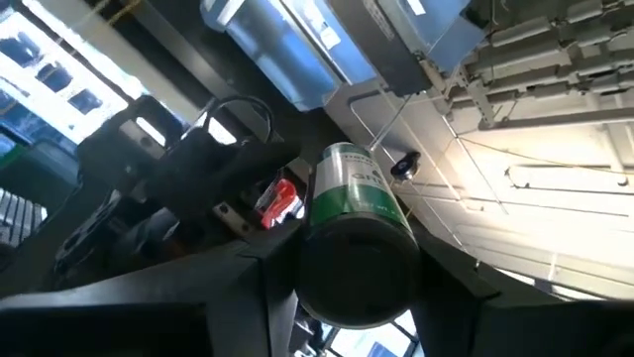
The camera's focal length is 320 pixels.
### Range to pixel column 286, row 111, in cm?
The camera sees pixel column 286, row 111 at a depth of 247.8 centimeters.

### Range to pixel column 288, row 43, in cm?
The camera sees pixel column 288, row 43 at a depth of 174.1 centimeters.

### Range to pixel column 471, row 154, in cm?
The camera sees pixel column 471, row 154 at a depth of 210.3 centimeters.

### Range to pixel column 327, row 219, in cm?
The camera sees pixel column 327, row 219 at a depth of 8.5 centimeters.

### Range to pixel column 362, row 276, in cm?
The camera sees pixel column 362, row 276 at a depth of 8.6 centimeters.

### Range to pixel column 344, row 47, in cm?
The camera sees pixel column 344, row 47 at a depth of 157.2 centimeters.

